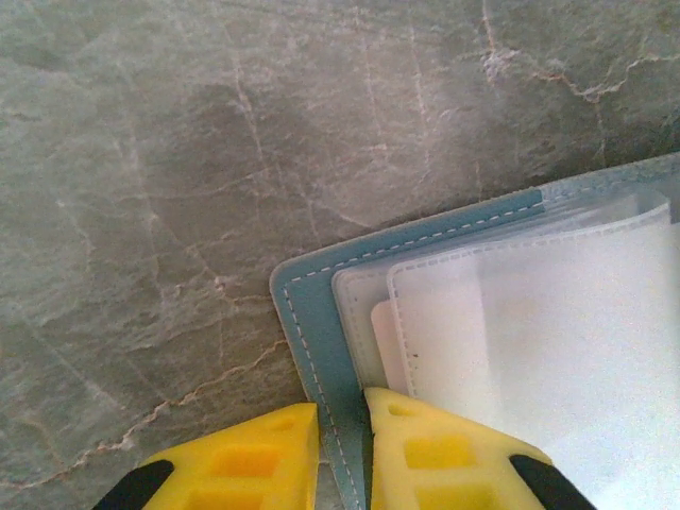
What distance is the surface at (630, 391) from the camera at in centimetres?
10.5

Work out how far the surface at (534, 130) is from the camera's viewpoint. Answer in centimetres.
9.0

Find the depth of the surface at (670, 185). Answer in centimetres.
9.9

What is the distance between the camera and the surface at (460, 427) in centimetres?
7.2

So how far away from us is the surface at (240, 98) in this picture in centimetres?
7.5

